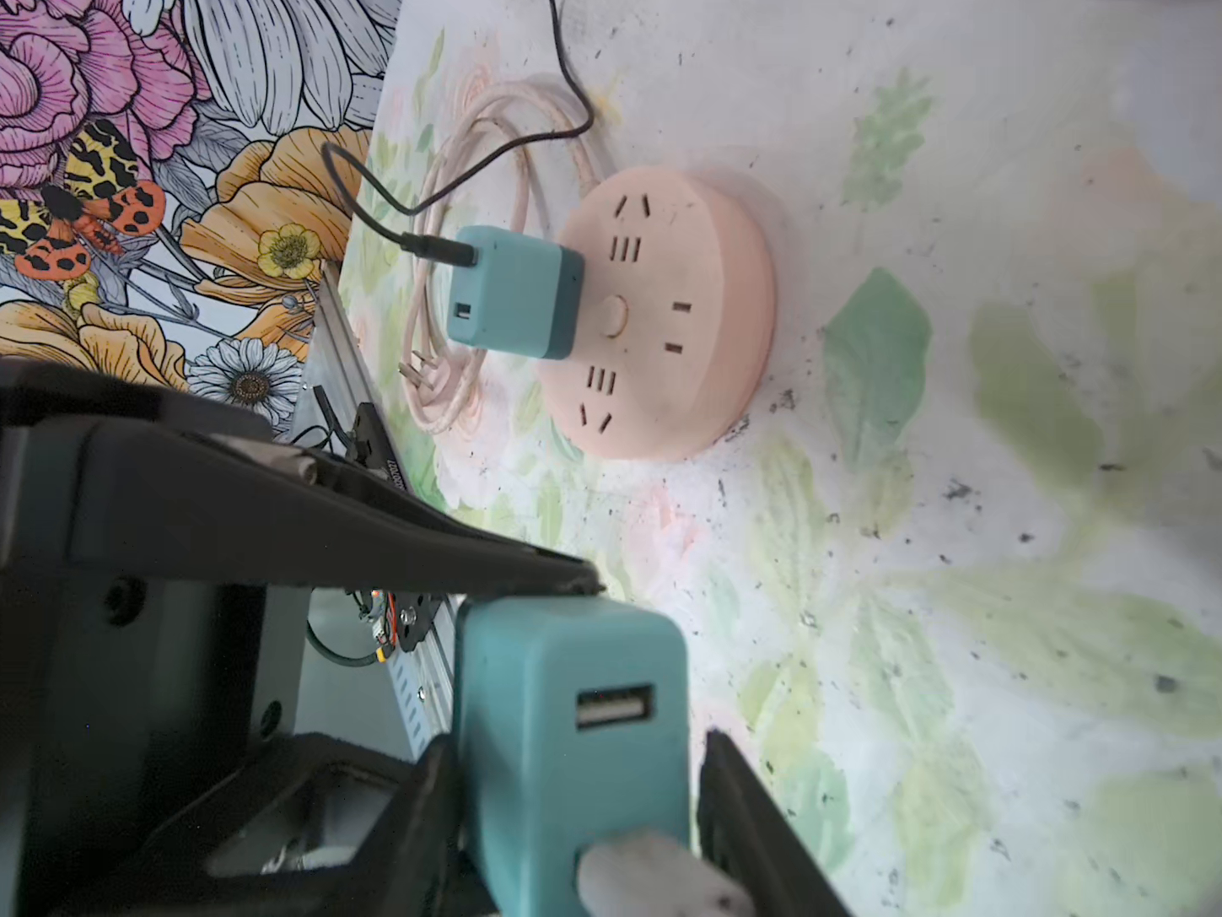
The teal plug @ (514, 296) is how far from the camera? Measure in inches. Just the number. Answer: 8.2
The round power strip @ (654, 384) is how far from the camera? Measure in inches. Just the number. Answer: 7.7
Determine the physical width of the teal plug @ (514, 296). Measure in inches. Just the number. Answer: 1.9
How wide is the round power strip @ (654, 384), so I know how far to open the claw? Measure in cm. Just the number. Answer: 7.4
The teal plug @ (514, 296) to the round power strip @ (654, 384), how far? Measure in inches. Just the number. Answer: 2.4
